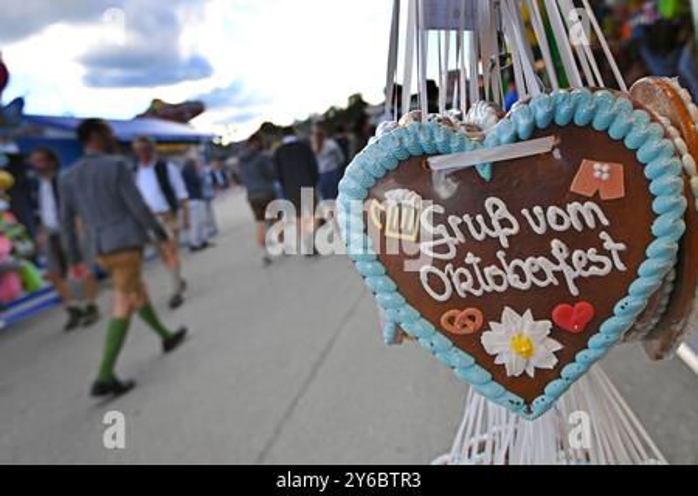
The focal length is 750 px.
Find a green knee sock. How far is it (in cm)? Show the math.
Location: (112, 347)
Opposite edges: (103, 382), (120, 318)
Apparent size = √((120 - 103)² + (382 - 318)²) = 66 px
True size ≈ 34.0 cm
Depth = focal length · true size / apparent size = 750 · 34.0 / 66 = 386.4 cm
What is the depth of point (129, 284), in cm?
402.2
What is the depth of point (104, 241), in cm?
397.3
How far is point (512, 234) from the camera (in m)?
1.174
